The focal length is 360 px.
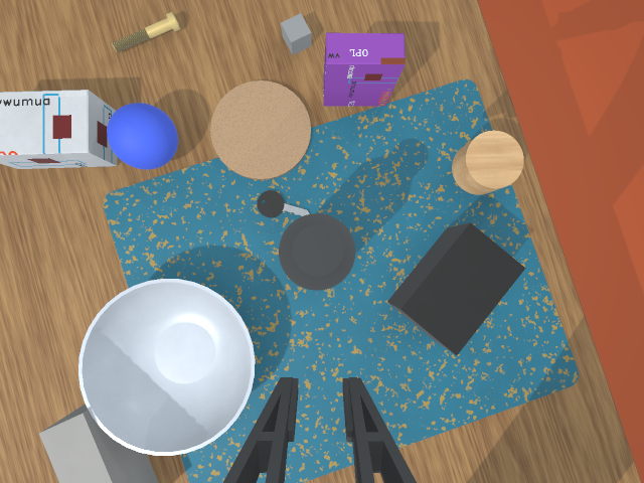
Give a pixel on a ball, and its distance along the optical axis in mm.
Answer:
(142, 136), 296 mm

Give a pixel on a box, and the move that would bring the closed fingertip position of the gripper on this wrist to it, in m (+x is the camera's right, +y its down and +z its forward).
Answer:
[361, 68], offset (0.032, -0.177, 0.181)

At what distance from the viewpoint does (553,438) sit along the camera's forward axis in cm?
34.8

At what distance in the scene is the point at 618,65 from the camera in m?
1.13

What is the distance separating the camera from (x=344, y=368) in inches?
13.55

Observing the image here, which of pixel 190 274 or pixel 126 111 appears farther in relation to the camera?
pixel 190 274

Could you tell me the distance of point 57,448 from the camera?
285 millimetres

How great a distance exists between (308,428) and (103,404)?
179 mm

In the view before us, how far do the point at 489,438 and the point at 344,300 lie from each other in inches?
7.54

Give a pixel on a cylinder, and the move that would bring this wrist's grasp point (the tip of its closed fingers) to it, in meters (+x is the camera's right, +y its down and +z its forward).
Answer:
[488,163], offset (0.149, -0.111, 0.219)

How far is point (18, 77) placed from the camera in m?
0.35

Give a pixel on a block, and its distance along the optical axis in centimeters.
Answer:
[456,286], 29.7 centimeters

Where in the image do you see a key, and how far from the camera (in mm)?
[276,205], 347 mm

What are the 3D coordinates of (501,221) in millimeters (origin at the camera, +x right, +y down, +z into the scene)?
(176, -19, 355)

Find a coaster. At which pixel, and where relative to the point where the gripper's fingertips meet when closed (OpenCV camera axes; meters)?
(261,130), offset (-0.058, -0.148, 0.244)

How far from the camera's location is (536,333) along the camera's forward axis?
35.0cm

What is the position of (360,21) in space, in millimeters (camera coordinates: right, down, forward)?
(39, -220, 363)

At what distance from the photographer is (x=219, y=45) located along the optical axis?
358mm

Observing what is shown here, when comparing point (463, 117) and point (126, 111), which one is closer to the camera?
point (126, 111)

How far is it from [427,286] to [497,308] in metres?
0.10

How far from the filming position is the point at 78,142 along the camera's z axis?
304 millimetres

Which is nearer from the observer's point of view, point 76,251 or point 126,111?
point 126,111

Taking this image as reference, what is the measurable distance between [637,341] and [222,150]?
1.34 meters
